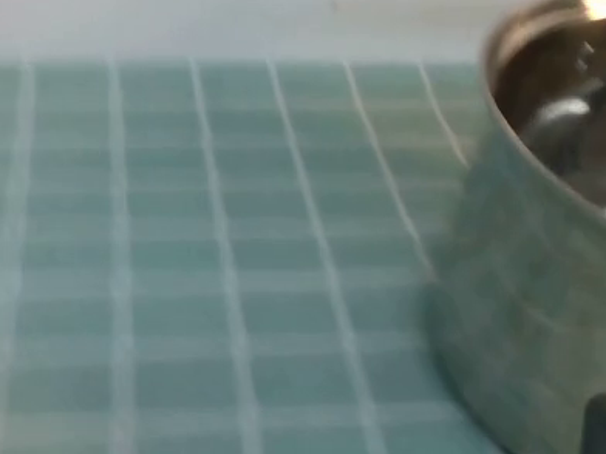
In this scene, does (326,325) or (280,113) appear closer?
(326,325)

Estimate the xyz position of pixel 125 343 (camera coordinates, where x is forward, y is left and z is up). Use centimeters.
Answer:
(41.9, 7.9, -5.2)

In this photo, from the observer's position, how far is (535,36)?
0.433 m

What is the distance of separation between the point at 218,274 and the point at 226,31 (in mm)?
226

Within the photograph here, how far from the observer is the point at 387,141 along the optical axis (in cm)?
59.6

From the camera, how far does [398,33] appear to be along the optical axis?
66.0cm

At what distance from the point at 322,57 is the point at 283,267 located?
0.755ft

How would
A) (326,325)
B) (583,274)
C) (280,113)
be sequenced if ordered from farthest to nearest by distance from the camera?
(280,113) > (326,325) > (583,274)

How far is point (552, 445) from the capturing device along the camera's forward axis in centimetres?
36.9

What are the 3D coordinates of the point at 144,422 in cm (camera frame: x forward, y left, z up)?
(38.3, 6.5, -8.0)

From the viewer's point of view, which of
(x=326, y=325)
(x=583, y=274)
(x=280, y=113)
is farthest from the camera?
(x=280, y=113)

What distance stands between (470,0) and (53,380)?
1.341 ft

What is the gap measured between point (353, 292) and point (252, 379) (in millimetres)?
83

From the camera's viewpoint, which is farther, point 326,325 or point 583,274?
point 326,325

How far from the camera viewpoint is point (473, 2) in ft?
2.149

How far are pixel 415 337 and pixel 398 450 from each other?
0.073 metres

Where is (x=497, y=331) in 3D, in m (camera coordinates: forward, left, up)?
(0.376, -0.078, -0.042)

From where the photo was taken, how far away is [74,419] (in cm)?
37.9

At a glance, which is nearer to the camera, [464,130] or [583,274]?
[583,274]

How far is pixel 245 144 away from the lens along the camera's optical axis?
571 mm

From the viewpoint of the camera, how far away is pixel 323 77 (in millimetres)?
650

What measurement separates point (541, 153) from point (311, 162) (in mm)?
145

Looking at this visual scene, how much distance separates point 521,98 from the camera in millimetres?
443
